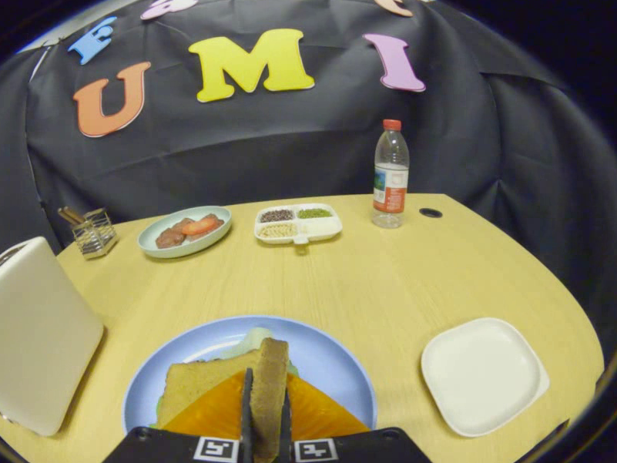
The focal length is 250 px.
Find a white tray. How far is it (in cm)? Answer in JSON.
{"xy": [315, 229], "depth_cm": 43.3}
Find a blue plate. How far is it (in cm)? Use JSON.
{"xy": [328, 367], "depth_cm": 19.7}
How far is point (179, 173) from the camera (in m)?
0.67
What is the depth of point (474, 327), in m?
0.20
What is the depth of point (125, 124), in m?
0.55
